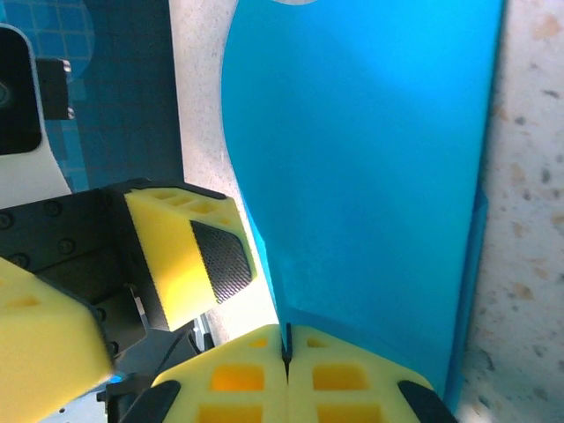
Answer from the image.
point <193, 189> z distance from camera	6 inches
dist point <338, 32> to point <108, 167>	24 inches
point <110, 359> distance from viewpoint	3 inches
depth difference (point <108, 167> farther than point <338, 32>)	21 inches
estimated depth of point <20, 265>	5 inches
